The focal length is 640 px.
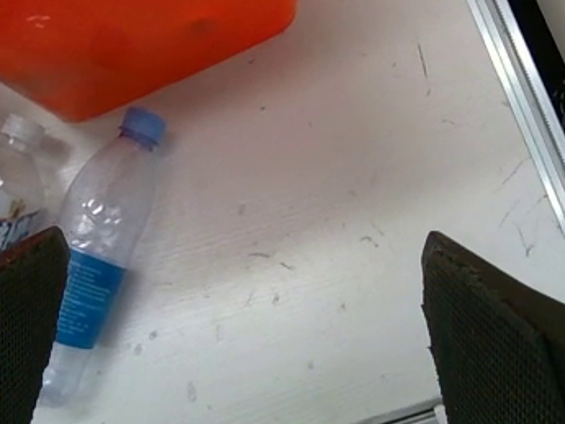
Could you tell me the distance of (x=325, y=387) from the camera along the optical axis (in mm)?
493

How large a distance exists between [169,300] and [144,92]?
171mm

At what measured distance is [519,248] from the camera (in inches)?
19.90

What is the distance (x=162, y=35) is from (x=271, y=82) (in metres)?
0.12

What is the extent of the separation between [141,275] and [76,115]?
0.458 ft

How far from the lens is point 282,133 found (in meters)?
0.53

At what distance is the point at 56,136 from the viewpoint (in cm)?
53.0

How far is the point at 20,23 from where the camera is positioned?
35.2cm

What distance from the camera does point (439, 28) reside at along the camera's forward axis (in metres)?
0.54

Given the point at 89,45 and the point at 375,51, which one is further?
the point at 375,51

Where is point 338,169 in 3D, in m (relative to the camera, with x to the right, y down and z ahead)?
(0.045, -0.035, 0.519)

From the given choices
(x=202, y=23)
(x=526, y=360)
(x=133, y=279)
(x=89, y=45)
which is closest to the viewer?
(x=526, y=360)

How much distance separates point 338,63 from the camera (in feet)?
1.75

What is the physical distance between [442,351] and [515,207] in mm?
410

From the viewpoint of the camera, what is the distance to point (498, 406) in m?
0.10

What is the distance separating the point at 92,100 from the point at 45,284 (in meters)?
0.39

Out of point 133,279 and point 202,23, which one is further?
point 133,279

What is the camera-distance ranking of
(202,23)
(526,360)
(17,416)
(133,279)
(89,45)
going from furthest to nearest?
(133,279)
(202,23)
(89,45)
(17,416)
(526,360)

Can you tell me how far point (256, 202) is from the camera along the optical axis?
0.52 metres

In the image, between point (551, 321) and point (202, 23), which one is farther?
point (202, 23)

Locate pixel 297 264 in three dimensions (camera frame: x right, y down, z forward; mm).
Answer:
(11, 40, 508)

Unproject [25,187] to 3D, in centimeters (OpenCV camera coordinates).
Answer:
(-19.5, -1.9, 48.2)

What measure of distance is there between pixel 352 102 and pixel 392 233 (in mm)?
112
